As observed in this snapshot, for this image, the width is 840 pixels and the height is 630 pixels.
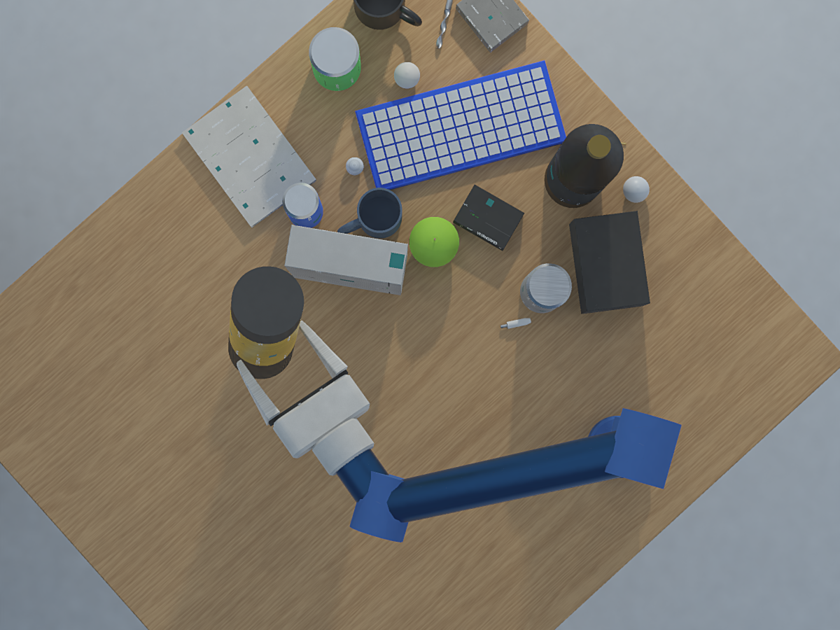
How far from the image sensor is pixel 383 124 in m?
2.326

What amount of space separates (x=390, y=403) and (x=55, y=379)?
509mm

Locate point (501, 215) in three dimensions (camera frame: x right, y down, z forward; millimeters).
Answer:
(123, -151, 2310)

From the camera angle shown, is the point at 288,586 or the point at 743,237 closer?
the point at 288,586

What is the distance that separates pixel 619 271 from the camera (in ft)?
7.429

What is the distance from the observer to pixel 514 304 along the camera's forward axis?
7.647 feet

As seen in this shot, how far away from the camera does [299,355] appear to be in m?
2.322

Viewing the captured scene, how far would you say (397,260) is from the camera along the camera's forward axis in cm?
212.3

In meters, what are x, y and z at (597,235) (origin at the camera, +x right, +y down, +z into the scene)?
(0.264, -0.118, 2.267)

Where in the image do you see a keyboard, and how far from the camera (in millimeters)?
[461,126], 2331 millimeters

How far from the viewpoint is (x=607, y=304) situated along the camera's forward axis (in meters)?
2.261

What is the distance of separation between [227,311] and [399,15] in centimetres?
52.2

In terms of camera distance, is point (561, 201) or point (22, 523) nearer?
point (561, 201)

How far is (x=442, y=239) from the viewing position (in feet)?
7.435

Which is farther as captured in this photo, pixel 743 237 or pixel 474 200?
pixel 743 237

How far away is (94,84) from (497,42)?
1.249 m

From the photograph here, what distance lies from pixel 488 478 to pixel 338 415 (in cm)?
23.2

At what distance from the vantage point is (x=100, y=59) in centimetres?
327.2
